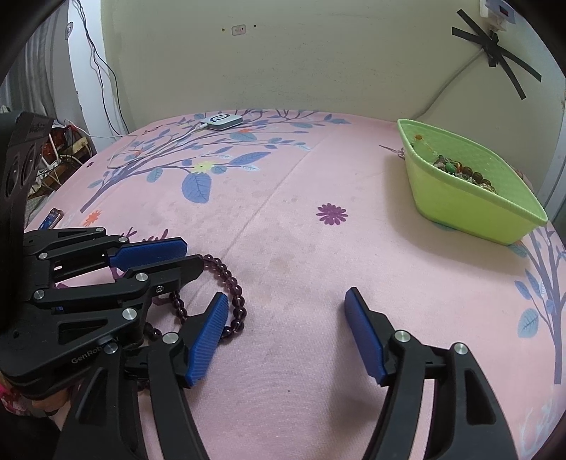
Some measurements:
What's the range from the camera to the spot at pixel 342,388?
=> About 8.9 centimeters.
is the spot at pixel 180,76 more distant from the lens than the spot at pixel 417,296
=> yes
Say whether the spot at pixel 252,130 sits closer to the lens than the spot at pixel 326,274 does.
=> no
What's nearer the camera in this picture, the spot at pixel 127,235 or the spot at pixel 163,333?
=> Pretty sure it's the spot at pixel 163,333.
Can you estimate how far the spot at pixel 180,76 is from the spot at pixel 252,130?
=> Around 33.1 centimeters, point to point.
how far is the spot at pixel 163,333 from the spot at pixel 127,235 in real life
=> Best guess: 12.1 centimeters.
